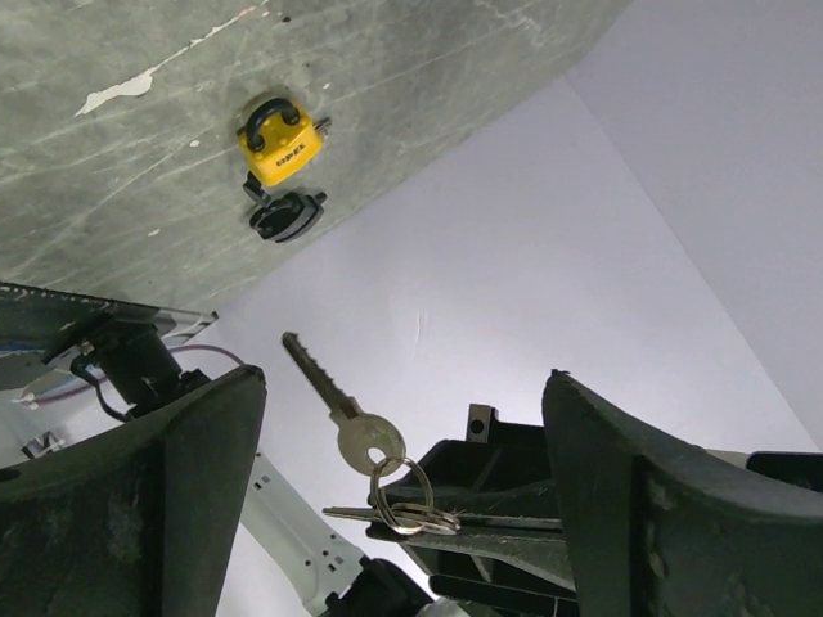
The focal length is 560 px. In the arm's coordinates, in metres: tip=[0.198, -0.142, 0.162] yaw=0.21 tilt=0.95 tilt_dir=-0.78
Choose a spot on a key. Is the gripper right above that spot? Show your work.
Key: pixel (367, 431)
Going straight down, the gripper lands: above the image
Gap right in the image ~ -0.015 m
Gap up in the image ~ 0.005 m, ignoring height (the point only appears below the landing spot because of the viewpoint)
Image right, in the arm's axes = (cos(yaw), sin(yaw)) = (cos(0.21), sin(0.21)) = (0.978, 0.208)
Image up, in the arm's axes = (-sin(yaw), cos(yaw)) = (-0.208, 0.978)
Move = gap right * image right + gap up * image up = -0.015 * (0.978, 0.208) + 0.005 * (-0.208, 0.978) = (-0.016, 0.002) m
Target = tip + move = (0.198, -0.142) + (-0.016, 0.002) = (0.182, -0.140) m
Length of the move = sqrt((-0.016)**2 + 0.002**2) = 0.016 m
Lined up (within 0.02 m)? 0.016 < 0.02, so yes
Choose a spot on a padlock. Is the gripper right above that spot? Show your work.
Padlock: pixel (279, 138)
Going straight down, the gripper lands: above the image
Gap right in the image ~ 0.001 m
Gap up in the image ~ -0.192 m
Image right, in the arm's axes = (cos(yaw), sin(yaw)) = (cos(0.21), sin(0.21)) = (0.978, 0.208)
Image up, in the arm's axes = (-sin(yaw), cos(yaw)) = (-0.208, 0.978)
Move = gap right * image right + gap up * image up = 0.001 * (0.978, 0.208) + (-0.192) * (-0.208, 0.978) = (0.041, -0.188) m
Target = tip + move = (0.198, -0.142) + (0.041, -0.188) = (0.239, -0.330) m
Length of the move = sqrt(0.041**2 + (-0.188)**2) = 0.192 m
Lined up (within 0.02 m)? 0.192 >= 0.02, so no
